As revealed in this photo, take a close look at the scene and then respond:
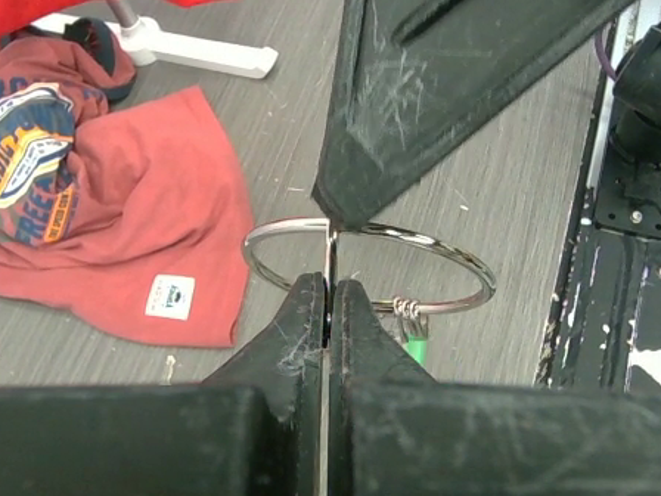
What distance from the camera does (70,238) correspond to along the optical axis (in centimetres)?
58.2

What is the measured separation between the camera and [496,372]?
0.492 m

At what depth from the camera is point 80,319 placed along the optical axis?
0.572 meters

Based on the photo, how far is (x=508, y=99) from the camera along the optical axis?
0.372 feet

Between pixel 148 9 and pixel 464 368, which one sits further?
pixel 148 9

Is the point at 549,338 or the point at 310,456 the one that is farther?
the point at 549,338

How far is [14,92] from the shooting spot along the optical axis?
1.983ft

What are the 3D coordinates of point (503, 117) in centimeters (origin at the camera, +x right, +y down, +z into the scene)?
(18.0, -13.5, 59.2)

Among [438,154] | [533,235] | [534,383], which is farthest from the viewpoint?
[533,235]

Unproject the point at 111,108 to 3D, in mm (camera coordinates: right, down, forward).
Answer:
(-258, -164, 673)

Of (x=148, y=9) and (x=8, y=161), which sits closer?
(x=8, y=161)

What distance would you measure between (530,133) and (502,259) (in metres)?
0.142

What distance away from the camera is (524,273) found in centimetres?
52.3

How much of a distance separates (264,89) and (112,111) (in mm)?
182

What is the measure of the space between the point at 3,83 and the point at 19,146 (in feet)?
0.376

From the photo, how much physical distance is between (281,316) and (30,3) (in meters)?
0.620

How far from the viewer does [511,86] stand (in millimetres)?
112

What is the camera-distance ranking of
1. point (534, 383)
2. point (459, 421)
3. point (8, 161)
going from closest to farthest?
point (459, 421), point (534, 383), point (8, 161)

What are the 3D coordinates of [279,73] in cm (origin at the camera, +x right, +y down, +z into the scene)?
(-5.9, -20.3, 66.1)

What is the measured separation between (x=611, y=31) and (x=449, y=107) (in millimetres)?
614

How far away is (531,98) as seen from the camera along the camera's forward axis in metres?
0.597

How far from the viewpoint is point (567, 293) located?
0.510m

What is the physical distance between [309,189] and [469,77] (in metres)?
0.483
